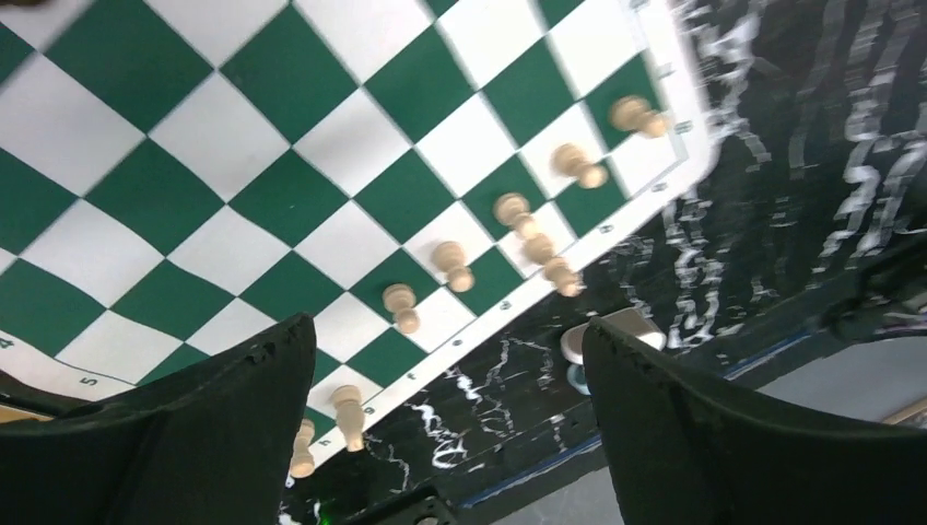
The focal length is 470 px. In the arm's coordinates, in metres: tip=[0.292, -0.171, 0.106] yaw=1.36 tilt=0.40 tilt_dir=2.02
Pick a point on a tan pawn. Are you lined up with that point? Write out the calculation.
Tan pawn: at (397, 294)
Spot straight below the gripper: (387, 193)
Gap right in the picture ≈ -0.001 m
Gap up in the picture ≈ -0.057 m
Picture right, in the arm's axes = (cos(yaw), sin(yaw)) = (cos(1.36), sin(1.36)) = (0.209, 0.978)
Picture up, in the arm's axes = (-sin(yaw), cos(yaw)) = (-0.978, 0.209)
Move = gap right * picture right + gap up * picture up = -0.001 * (0.209, 0.978) + (-0.057) * (-0.978, 0.209) = (0.056, -0.013) m
Goal = tip + move = (0.292, -0.171) + (0.056, -0.013) = (0.348, -0.184) m
Length of the move = sqrt(0.056^2 + (-0.013)^2) = 0.057 m
Lined up (within 0.02 m)? 0.057 >= 0.02, so no
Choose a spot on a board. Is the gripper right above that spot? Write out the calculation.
Board: at (256, 144)
Spot straight below the gripper: (387, 193)
Gap right in the picture ≈ -0.051 m
Gap up in the picture ≈ 0.030 m
Picture right, in the arm's axes = (cos(yaw), sin(yaw)) = (cos(1.36), sin(1.36)) = (0.209, 0.978)
Picture up, in the arm's axes = (-sin(yaw), cos(yaw)) = (-0.978, 0.209)
Move = gap right * picture right + gap up * picture up = -0.051 * (0.209, 0.978) + 0.030 * (-0.978, 0.209) = (-0.040, -0.044) m
Goal = tip + move = (0.292, -0.171) + (-0.040, -0.044) = (0.252, -0.215) m
Length of the move = sqrt((-0.040)^2 + (-0.044)^2) = 0.059 m
Lined up (within 0.02 m)? 0.059 >= 0.02, so no
